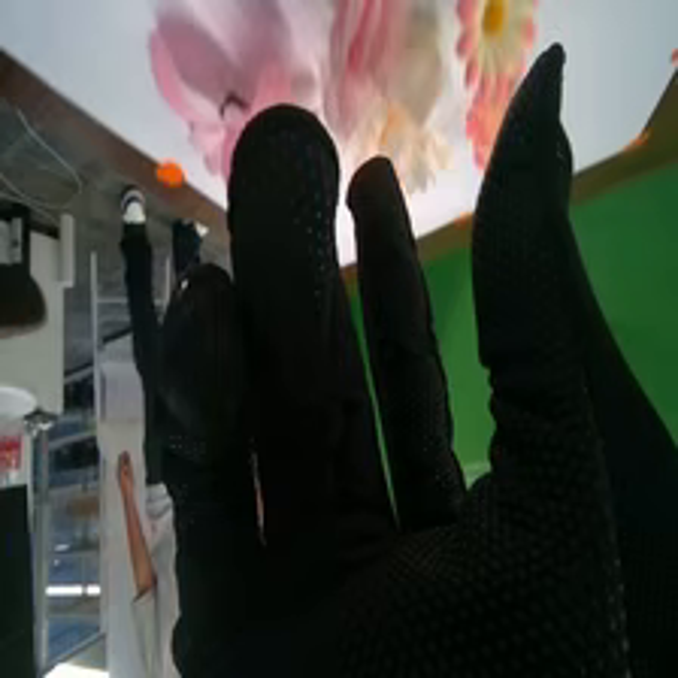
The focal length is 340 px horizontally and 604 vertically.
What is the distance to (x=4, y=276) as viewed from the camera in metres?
0.837

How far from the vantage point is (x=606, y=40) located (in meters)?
0.190

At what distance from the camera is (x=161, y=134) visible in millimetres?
189

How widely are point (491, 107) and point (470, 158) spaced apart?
0.174 ft

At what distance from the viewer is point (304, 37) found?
0.161 metres

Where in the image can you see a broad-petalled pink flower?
(228, 77)

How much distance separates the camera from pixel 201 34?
0.151 metres

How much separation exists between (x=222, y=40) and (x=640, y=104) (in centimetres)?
27.8

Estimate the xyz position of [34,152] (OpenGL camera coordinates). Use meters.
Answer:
(-1.256, 0.423, -1.386)

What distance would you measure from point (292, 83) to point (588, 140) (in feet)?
0.774

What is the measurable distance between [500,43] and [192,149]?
17.0cm

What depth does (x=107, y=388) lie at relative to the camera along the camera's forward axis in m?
2.231

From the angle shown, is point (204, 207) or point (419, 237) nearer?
point (204, 207)

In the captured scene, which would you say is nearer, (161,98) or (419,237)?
(161,98)

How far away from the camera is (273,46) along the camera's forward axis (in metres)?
0.162

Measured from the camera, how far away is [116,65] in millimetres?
155

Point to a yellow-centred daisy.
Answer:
[494,22]

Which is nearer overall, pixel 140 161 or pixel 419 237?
pixel 140 161

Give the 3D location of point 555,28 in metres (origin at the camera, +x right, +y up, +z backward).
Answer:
(0.112, 0.091, -0.179)
